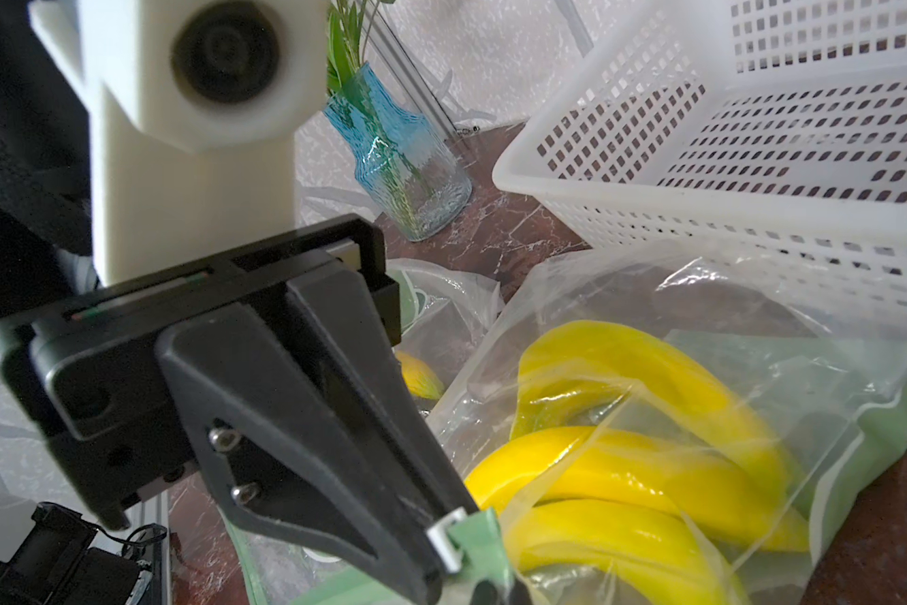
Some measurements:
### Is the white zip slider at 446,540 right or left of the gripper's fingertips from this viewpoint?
Left.

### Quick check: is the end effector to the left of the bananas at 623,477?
Yes.

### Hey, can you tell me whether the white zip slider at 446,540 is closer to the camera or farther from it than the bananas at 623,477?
Closer.

